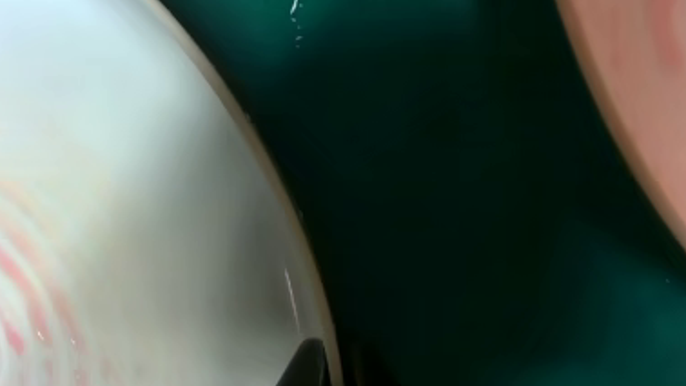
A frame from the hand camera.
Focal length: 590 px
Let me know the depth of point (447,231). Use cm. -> 9.5 cm
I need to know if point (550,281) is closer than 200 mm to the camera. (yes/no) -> Yes
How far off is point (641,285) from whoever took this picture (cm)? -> 9.0 cm
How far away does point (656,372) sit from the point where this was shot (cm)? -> 9.3 cm
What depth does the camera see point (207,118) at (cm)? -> 9.9 cm
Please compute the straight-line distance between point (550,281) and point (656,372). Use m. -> 0.021 m
